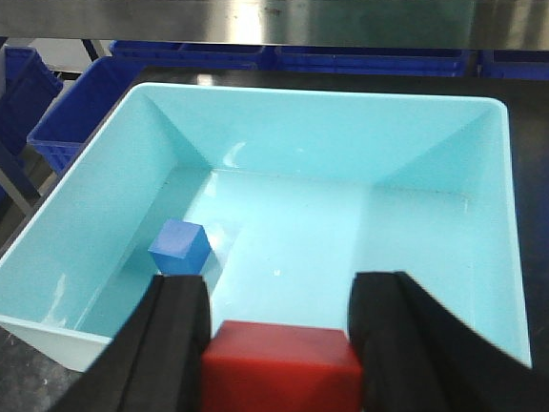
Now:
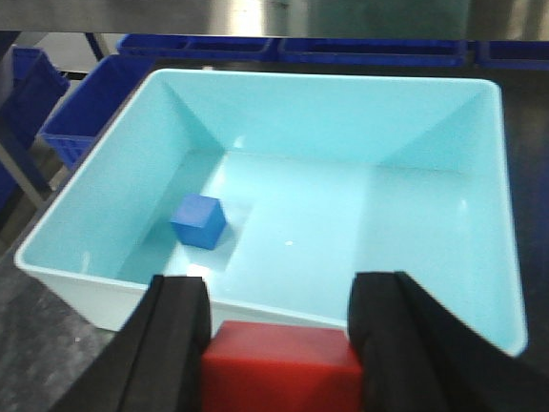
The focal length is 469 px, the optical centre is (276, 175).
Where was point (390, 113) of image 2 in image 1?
[388, 132]
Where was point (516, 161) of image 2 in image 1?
[524, 182]
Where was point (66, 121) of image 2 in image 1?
[55, 126]
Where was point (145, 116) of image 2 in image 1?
[125, 134]
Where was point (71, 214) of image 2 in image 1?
[39, 245]
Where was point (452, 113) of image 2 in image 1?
[455, 133]
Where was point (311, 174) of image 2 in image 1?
[304, 194]
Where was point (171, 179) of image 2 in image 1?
[154, 199]
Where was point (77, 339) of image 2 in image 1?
[45, 382]
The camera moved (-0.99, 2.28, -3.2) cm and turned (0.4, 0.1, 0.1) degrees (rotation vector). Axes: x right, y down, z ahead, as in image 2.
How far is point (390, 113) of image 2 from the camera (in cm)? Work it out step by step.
Match in image 1: (388, 132)
Lens distortion: small
Without the rotation = (388, 132) rotated by (-0.4, -0.1, -0.1) degrees = (387, 135)
Shift in y = 135 − 113 = 22 px
Pixels from centre = 135 − 175 = -40 px
Depth = (focal length × move down − pixels from centre × move ahead) ÷ shift = (469 × 2.28 − (-40) × (-3.2)) ÷ 22 = (1069.32 − 128) ÷ 22 = 941.32 ÷ 22 = 42.8 cm
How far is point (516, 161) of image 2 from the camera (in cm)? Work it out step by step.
Match in image 1: (524, 182)
Lens distortion: small
Without the rotation = (524, 182) rotated by (-0.4, -0.1, -0.1) degrees = (523, 185)
Shift in y = 185 − 161 = 24 px
Pixels from centre = 185 − 175 = 10 px
Depth = (focal length × move down − pixels from centre × move ahead) ÷ shift = (469 × 2.28 − 10 × (-3.2)) ÷ 24 = (1069.32 − (-32)) ÷ 24 = 1101.32 ÷ 24 = 45.9 cm
